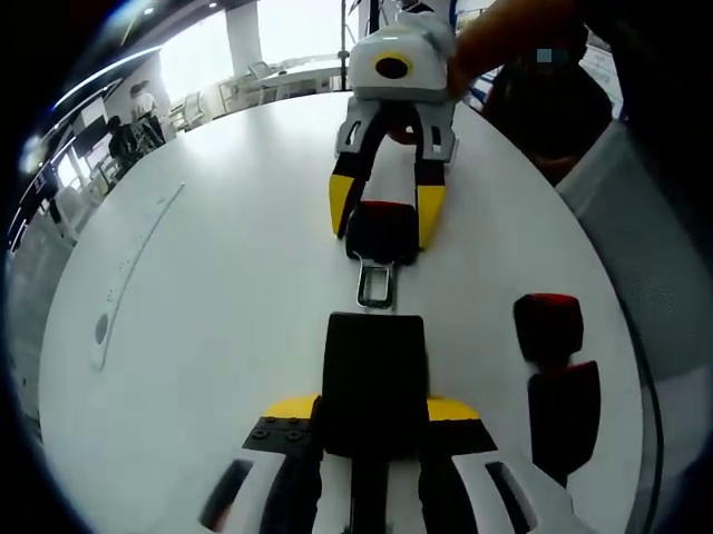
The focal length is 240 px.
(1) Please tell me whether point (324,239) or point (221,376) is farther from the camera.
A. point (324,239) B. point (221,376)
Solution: A. point (324,239)
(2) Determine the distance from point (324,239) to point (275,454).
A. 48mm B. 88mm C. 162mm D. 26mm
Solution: C. 162mm
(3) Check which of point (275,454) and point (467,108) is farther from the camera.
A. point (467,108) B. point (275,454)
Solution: A. point (467,108)
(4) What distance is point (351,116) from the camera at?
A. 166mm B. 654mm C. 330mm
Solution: A. 166mm
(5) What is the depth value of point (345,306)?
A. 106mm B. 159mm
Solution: B. 159mm
